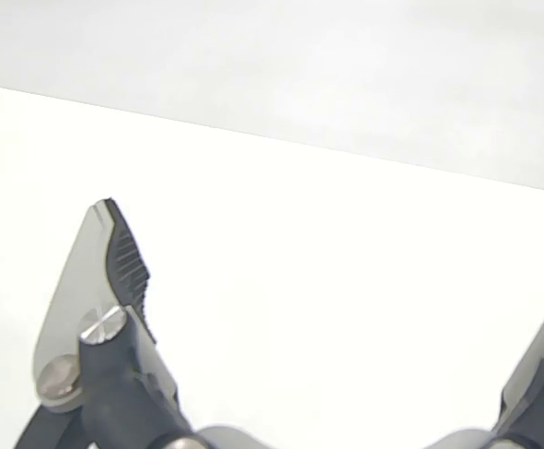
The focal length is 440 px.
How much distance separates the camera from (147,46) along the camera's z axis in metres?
1.748

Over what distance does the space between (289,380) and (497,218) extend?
9.08 inches

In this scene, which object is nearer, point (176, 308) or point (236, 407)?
point (236, 407)

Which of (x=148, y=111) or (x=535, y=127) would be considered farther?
(x=148, y=111)

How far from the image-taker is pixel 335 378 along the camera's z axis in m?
0.362

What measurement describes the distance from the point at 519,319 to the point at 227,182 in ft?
1.065

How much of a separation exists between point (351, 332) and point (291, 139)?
3.233 feet

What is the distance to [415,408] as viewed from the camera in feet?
1.085

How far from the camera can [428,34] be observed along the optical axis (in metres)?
1.404

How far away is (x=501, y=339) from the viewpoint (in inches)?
13.01

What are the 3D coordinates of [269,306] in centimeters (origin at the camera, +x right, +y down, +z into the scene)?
(-0.3, 7.2, 41.3)

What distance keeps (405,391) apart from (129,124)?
465 millimetres

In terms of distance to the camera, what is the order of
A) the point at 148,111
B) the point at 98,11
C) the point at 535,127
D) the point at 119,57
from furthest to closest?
the point at 98,11
the point at 119,57
the point at 148,111
the point at 535,127

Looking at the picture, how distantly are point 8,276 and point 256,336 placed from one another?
291 mm

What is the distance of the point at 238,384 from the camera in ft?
1.270

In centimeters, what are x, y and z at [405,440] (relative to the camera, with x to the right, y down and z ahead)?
(9.5, 15.7, 32.3)

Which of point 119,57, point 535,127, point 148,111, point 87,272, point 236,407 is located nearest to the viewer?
point 87,272

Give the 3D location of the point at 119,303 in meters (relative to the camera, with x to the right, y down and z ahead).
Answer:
(-0.030, 0.015, 0.096)

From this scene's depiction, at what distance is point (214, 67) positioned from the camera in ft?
5.169

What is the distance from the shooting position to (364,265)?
1.319ft

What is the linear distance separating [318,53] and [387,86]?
1.015 feet

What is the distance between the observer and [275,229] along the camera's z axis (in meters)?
0.452

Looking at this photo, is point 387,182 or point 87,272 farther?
point 387,182
